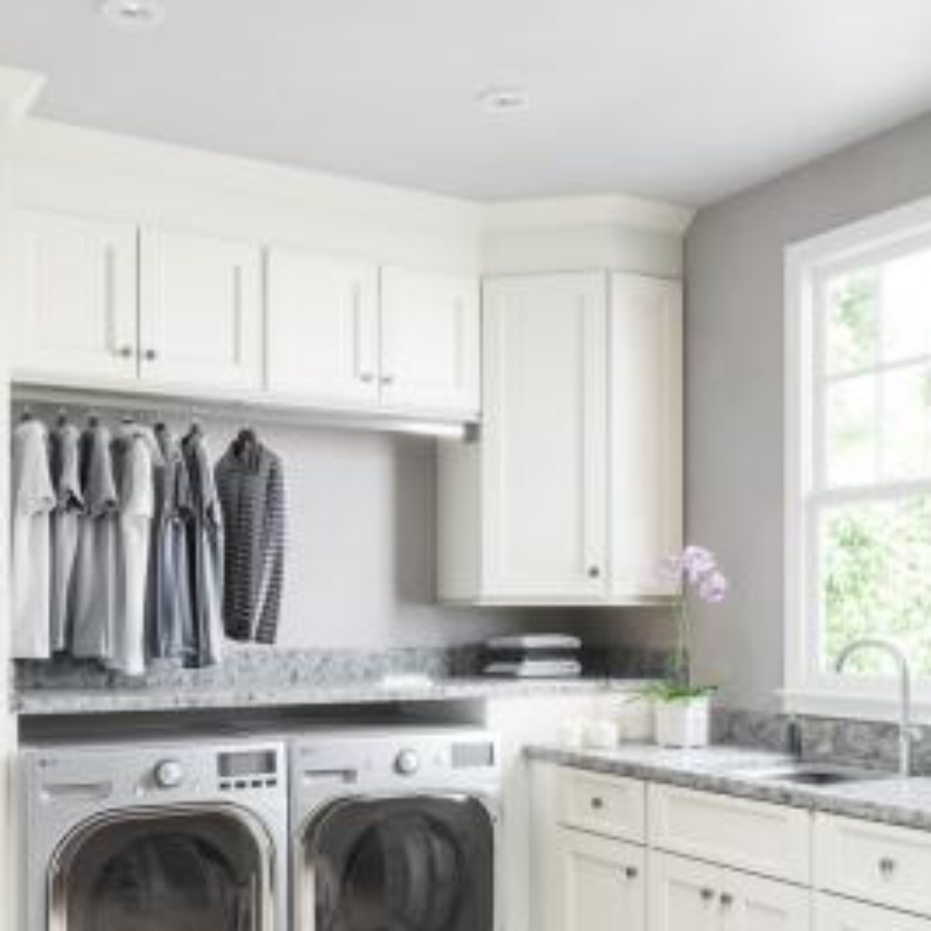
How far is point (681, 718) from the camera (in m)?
3.711
